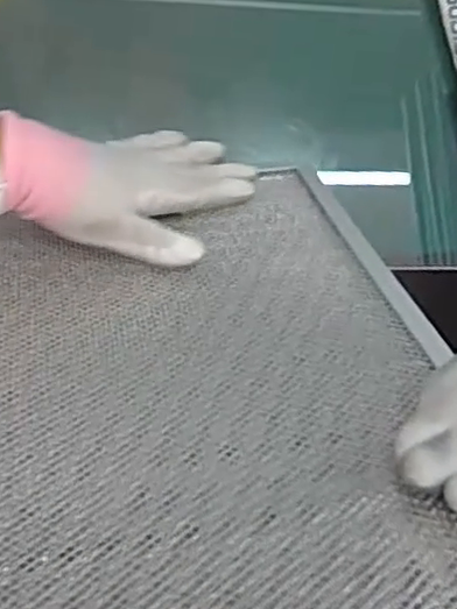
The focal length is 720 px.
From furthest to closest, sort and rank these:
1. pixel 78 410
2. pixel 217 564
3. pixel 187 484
1. pixel 78 410
2. pixel 187 484
3. pixel 217 564

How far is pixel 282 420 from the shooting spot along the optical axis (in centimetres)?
33.2

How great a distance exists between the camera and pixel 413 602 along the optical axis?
0.840 ft

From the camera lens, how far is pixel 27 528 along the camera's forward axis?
282 mm

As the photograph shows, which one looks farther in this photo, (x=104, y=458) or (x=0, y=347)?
(x=0, y=347)

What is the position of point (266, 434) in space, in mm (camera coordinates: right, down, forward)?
(15, 57, 325)

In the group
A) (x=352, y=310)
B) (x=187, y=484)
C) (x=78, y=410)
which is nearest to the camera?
(x=187, y=484)

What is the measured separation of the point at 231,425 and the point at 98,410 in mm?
61

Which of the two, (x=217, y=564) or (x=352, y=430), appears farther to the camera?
(x=352, y=430)

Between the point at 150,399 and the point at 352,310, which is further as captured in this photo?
the point at 352,310

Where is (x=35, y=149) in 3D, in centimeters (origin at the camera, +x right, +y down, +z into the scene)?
(-10.7, -8.6, 38.8)

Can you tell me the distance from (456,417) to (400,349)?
0.07 meters

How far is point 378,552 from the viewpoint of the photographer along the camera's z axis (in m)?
0.27

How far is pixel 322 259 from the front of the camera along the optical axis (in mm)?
429

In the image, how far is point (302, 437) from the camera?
324 mm

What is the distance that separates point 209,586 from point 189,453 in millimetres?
61

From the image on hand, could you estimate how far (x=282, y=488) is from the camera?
30.1 centimetres

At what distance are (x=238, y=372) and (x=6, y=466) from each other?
11.7 cm

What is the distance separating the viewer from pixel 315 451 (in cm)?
31.7

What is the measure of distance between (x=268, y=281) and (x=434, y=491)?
0.16 metres

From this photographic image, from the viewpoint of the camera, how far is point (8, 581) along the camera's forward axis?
0.26m

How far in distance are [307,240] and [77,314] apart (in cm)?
14.9

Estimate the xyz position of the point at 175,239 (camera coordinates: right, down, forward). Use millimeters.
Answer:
(-31, -37, 413)
